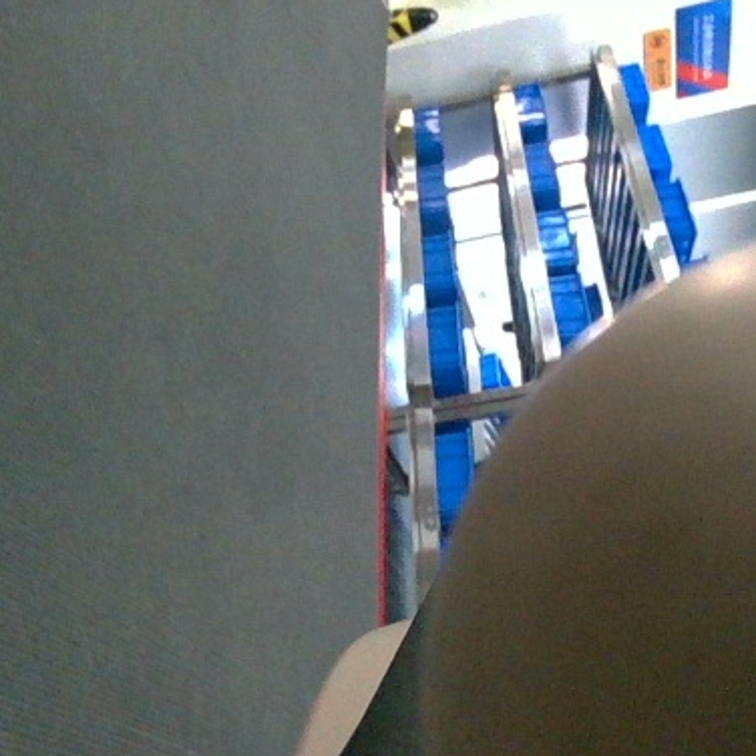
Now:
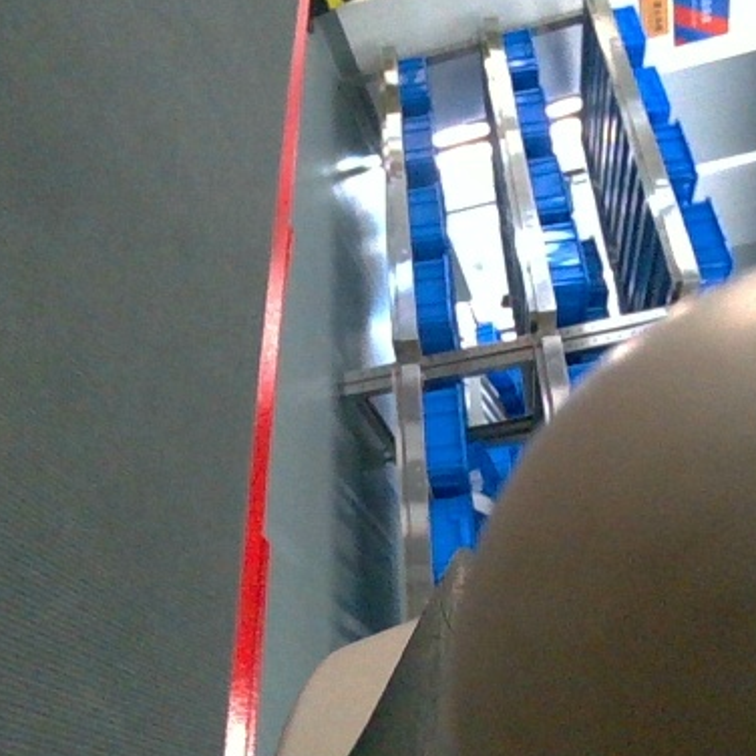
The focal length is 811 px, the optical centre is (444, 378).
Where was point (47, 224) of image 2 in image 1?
[280, 496]
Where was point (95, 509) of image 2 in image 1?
[309, 681]
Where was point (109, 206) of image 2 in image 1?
[301, 461]
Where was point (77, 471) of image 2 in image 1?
[301, 659]
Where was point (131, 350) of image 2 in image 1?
[316, 560]
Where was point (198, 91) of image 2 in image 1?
[331, 330]
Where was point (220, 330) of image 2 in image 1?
[352, 517]
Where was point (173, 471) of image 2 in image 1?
[337, 636]
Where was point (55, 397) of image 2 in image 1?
[290, 613]
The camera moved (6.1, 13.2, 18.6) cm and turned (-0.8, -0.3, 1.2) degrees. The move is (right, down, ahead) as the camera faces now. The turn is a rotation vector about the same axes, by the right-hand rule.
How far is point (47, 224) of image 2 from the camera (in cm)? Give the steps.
Match in image 1: (280, 496)
Lens distortion: small
With the camera's turn undone = (280, 496) rotated by (0.8, 0.3, -1.2) degrees = (287, 488)
Shift in y = 488 - 224 = 264 px
Pixels from centre = 488 - 378 = 110 px
Depth = (focal length * move down - pixels from centre * move ahead) / shift = (811 * 13.2 - 110 * 18.6) / 264 = (10705.2 - 2046) / 264 = 8659.2 / 264 = 32.8 cm
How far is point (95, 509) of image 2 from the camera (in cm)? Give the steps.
Match in image 1: (309, 681)
Lens distortion: small
With the camera's turn undone = (309, 681) rotated by (0.8, 0.3, -1.2) degrees = (320, 671)
Shift in x = 320 - 95 = 225 px
Pixels from centre = 320 - 444 = -124 px
Depth = (focal length * move right - pixels from centre * move ahead) / shift = (811 * 6.1 - (-124) * 18.6) / 225 = (4947.1 - (-2306.4)) / 225 = 7253.5 / 225 = 32.2 cm
